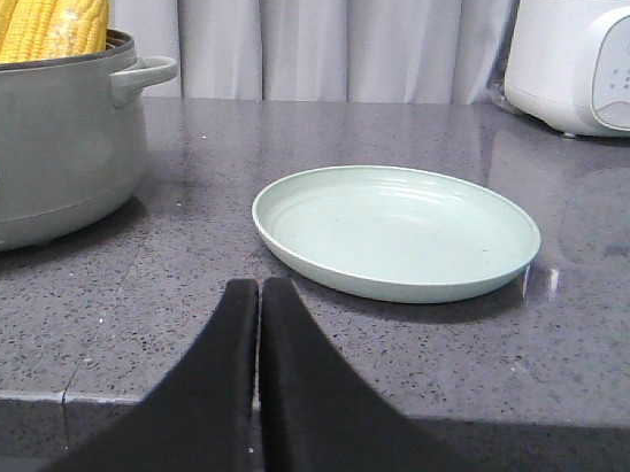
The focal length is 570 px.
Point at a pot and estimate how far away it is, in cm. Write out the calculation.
Position in the image: (17, 153)
Opposite edges: (18, 63), (50, 239)
Size in the image = √((50 - 18)² + (239 - 63)²) = 179 px
Real size ≈ 12.1 cm
Depth = focal length × real size / size in the image = 570 × 12.1 / 179 = 38.5 cm
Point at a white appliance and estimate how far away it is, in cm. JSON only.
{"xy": [567, 75], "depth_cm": 66.2}
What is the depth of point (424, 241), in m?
0.422
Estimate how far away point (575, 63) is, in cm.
65.0
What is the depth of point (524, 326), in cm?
33.6
